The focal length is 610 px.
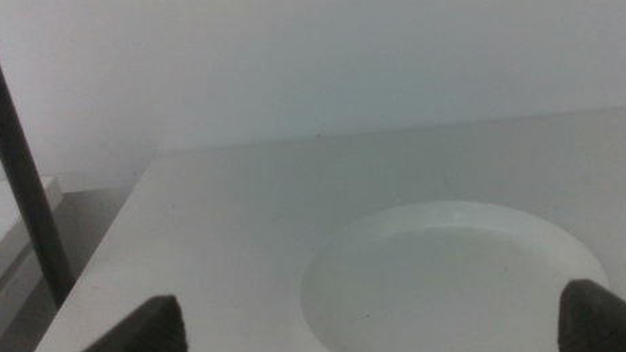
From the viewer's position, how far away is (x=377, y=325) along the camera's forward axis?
0.368 meters

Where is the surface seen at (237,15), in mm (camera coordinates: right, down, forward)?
(-72, -154, 599)

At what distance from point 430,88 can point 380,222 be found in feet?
0.720

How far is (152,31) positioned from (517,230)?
39.6 cm

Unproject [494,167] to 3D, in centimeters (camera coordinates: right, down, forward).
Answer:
(16.4, -0.8, 54.4)

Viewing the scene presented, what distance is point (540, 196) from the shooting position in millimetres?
486

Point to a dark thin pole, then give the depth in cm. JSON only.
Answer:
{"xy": [0, 122], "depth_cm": 42.4}

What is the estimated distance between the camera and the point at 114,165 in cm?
68.1

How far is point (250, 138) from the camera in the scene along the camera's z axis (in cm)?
65.7

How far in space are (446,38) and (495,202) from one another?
0.622ft

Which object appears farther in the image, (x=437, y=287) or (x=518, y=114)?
(x=518, y=114)

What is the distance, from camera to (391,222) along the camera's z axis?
1.483ft

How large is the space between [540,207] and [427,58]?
205mm

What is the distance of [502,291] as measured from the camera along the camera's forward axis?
1.249 feet

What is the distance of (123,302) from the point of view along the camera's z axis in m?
0.434

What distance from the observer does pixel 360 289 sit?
402 millimetres

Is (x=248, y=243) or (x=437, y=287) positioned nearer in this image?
(x=437, y=287)

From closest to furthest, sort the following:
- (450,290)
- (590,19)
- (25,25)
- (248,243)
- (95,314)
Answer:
(450,290) → (95,314) → (248,243) → (590,19) → (25,25)
